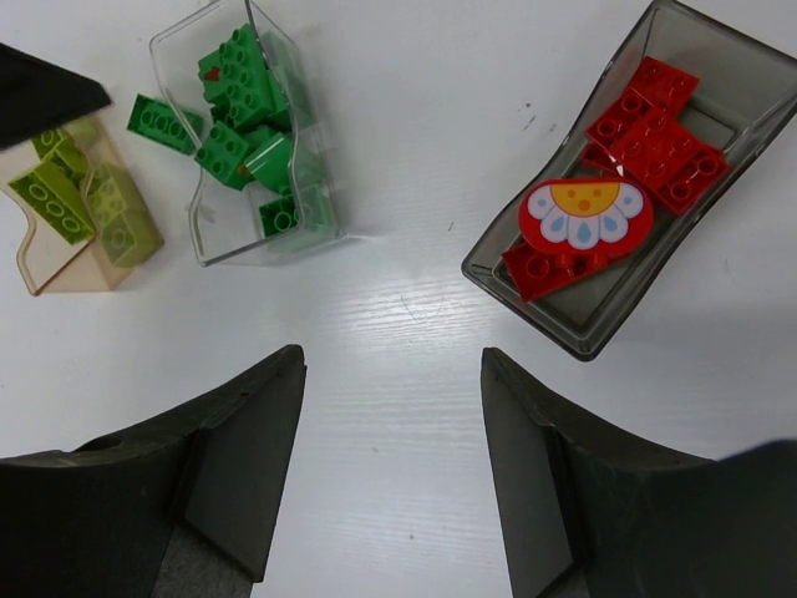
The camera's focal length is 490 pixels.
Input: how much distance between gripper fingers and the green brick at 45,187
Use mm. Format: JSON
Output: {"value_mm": 373}
